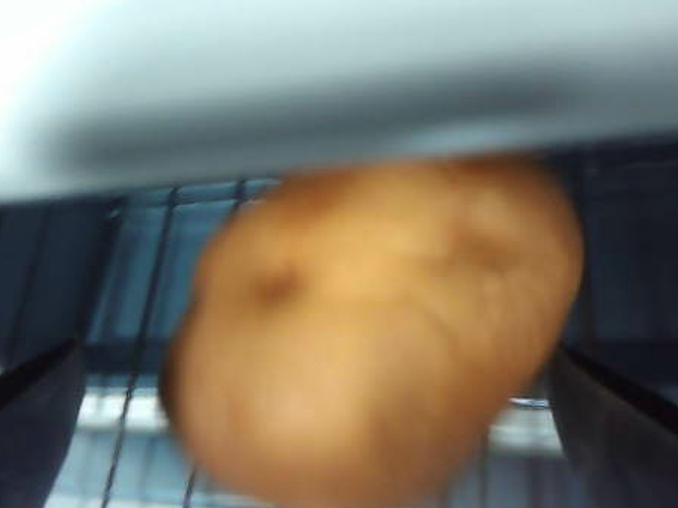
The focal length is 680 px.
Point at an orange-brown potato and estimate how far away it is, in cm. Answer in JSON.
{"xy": [372, 311], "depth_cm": 10.5}
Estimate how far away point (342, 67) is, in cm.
8.8
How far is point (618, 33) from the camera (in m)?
0.08
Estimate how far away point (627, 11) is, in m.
0.08
